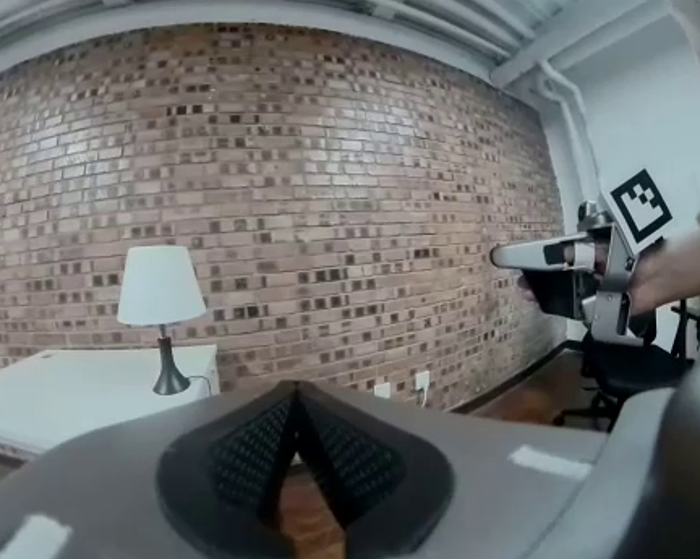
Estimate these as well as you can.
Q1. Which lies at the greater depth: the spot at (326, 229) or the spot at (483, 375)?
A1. spot at (483, 375)

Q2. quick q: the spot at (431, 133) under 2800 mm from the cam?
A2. Yes.

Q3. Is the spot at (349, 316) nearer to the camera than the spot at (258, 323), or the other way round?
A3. spot at (258, 323)

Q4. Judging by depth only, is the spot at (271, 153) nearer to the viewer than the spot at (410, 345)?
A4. Yes.

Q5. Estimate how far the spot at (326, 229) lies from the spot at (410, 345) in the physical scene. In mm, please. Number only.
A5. 731

